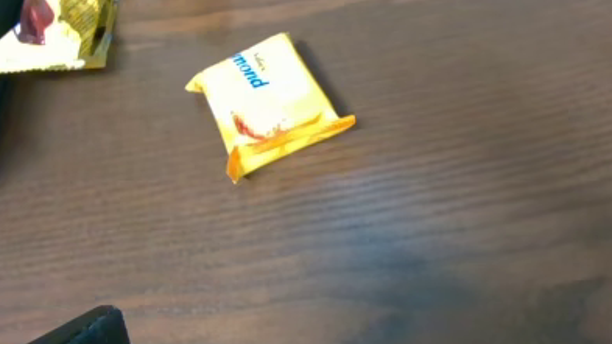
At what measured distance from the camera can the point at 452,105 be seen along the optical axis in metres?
0.243

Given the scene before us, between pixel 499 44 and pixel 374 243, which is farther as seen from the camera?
pixel 499 44

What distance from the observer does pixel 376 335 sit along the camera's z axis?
19.2 centimetres

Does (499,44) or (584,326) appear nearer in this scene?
(584,326)

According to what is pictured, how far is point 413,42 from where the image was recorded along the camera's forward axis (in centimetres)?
27.0

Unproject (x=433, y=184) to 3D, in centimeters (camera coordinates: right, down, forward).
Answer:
(5.7, 0.6, 22.2)

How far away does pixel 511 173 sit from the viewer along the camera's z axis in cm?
21.7

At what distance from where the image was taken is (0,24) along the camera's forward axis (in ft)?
1.053

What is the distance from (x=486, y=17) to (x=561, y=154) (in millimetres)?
96

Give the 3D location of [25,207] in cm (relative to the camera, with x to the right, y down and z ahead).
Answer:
(-13.3, 1.7, 25.8)

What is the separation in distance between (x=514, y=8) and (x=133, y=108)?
0.711 ft

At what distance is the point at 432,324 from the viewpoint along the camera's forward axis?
0.190 meters

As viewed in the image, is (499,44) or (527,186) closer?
(527,186)

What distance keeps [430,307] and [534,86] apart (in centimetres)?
12.4

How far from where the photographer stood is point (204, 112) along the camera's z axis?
0.270 meters

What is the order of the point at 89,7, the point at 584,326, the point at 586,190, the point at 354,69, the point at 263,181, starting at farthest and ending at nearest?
the point at 89,7 → the point at 354,69 → the point at 263,181 → the point at 586,190 → the point at 584,326

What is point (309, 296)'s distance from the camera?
0.206 metres

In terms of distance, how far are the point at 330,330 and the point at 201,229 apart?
0.247 feet

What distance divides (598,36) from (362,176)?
149mm

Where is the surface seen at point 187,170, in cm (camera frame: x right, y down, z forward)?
(-5.6, -0.1, 25.2)

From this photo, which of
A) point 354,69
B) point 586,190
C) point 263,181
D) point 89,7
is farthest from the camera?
point 89,7

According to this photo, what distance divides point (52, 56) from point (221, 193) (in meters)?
0.120

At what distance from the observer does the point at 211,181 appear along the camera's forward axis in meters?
0.246
